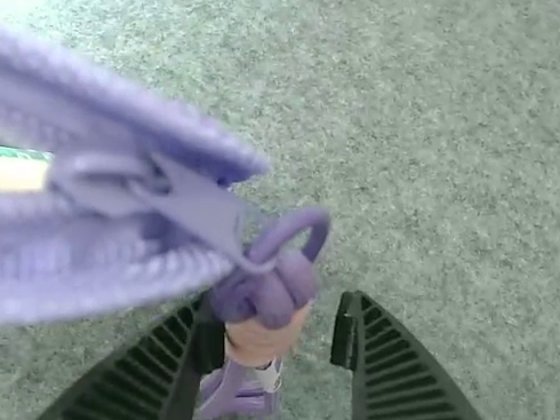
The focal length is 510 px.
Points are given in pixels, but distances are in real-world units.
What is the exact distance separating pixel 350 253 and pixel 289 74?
0.113 metres

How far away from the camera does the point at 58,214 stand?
86 millimetres

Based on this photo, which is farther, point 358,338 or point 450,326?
point 450,326

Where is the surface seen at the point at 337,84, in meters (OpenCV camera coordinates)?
(0.033, -0.073, 0.301)

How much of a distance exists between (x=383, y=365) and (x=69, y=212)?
0.067 m

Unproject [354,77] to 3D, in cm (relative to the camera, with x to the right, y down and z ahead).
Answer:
(4.4, -7.7, 30.5)

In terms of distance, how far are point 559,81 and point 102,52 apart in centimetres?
27.3

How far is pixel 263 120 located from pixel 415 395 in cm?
20.8

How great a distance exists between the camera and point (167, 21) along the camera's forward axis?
1.005 feet

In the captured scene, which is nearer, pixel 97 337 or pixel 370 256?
pixel 97 337

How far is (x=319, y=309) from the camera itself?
239mm

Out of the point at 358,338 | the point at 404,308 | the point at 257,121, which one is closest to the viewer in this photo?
the point at 358,338

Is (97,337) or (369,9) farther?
(369,9)

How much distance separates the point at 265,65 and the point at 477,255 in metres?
0.156

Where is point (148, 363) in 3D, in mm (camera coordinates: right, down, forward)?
(-26, 30, 101)

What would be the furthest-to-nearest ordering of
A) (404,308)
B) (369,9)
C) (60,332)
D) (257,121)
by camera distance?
1. (369,9)
2. (257,121)
3. (404,308)
4. (60,332)

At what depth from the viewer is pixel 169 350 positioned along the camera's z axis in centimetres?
10.7

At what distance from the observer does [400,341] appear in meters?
0.113

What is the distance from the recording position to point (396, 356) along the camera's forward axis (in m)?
0.108

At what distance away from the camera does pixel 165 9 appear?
0.310m

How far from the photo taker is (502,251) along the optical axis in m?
0.266

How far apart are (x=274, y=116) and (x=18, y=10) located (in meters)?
0.159

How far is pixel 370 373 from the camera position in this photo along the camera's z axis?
0.338 feet
